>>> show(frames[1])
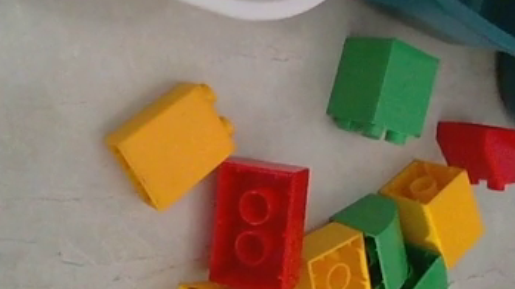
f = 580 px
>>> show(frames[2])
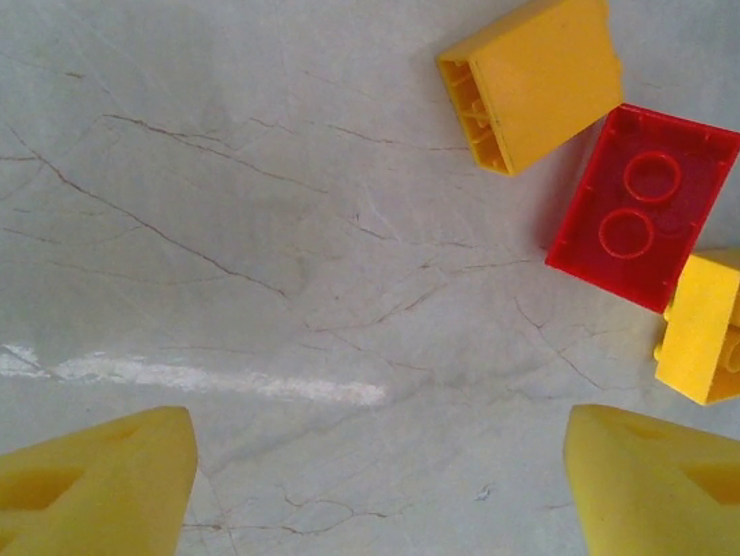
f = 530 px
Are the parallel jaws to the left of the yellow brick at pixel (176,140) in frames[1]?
Nope.

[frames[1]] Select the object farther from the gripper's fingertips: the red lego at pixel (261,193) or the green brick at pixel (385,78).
green brick

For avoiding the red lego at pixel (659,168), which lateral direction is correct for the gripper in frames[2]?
left

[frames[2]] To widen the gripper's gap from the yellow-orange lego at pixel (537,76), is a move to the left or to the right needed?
left

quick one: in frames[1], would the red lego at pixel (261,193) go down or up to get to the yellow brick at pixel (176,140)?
up

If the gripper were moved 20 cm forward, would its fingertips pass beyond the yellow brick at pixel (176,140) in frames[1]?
Yep.

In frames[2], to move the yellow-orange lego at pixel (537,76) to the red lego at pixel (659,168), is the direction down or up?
down

